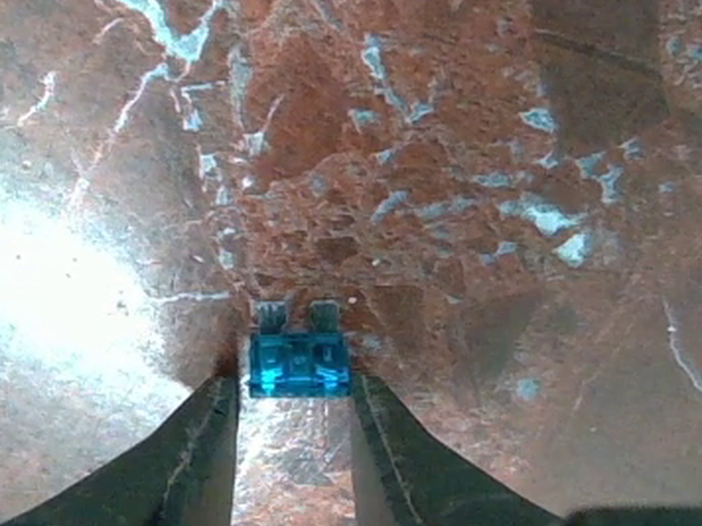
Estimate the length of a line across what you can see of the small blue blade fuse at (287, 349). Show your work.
Real span ≈ 1.8 cm
Edge pixels: (249, 349), (346, 349)
Apparent span = 346 - 249 = 97 px
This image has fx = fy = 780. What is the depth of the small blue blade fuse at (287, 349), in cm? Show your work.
Distance = focal length × real span / apparent span = 780 × 1.8 / 97 = 14.5 cm
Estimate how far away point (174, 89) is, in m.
0.124
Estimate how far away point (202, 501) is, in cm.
9.4
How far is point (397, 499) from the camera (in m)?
0.084
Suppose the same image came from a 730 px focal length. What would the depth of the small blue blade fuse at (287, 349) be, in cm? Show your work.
Distance = focal length × real span / apparent span = 730 × 1.8 / 97 = 13.5 cm
